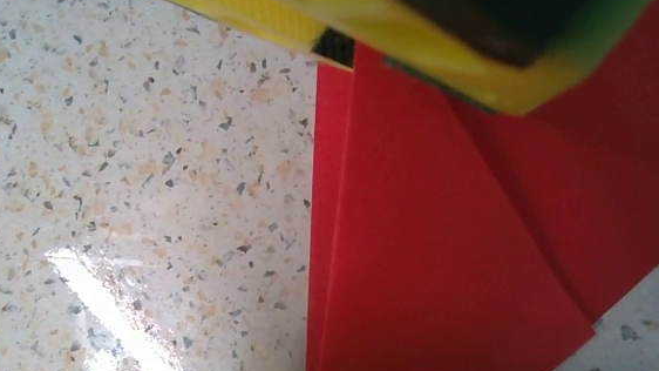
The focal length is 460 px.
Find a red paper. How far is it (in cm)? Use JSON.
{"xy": [445, 297], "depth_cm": 10.6}
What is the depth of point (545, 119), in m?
0.10
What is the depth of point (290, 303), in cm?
11.5
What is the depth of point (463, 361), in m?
0.11
